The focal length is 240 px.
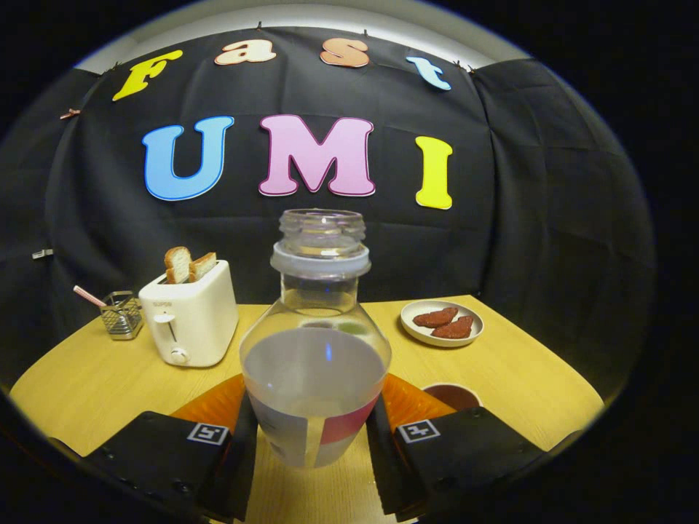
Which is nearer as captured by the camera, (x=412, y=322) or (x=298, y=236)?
(x=298, y=236)

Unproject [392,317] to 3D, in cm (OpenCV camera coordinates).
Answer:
(10.7, 15.3, 56.1)

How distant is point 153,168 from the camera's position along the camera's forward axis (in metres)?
0.48

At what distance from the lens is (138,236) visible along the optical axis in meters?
0.51

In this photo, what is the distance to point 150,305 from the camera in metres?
0.25

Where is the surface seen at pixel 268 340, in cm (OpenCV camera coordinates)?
(-2.9, 3.3, 7.9)

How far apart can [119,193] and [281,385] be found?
845 millimetres

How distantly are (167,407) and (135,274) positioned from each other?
0.57 meters

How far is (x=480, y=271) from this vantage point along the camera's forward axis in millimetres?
916

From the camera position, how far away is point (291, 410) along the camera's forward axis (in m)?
0.07

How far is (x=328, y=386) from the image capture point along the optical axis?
0.239 feet

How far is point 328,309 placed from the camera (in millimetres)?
83

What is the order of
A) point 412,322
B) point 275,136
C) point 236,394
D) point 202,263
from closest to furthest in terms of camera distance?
point 236,394 < point 202,263 < point 412,322 < point 275,136

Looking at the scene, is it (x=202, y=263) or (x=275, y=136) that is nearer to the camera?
(x=202, y=263)

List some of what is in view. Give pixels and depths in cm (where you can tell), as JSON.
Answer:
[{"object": "white toaster", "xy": [191, 316], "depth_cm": 28.2}, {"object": "white plate", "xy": [419, 331], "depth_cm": 44.3}, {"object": "wooden table", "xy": [84, 386]}, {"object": "clear bottle", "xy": [317, 349]}, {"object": "small wire basket", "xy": [121, 315]}, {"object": "small dark cup", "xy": [453, 397], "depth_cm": 19.1}]

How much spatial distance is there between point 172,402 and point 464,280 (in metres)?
1.00

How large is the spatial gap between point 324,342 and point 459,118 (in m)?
1.09

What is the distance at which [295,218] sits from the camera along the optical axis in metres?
0.08
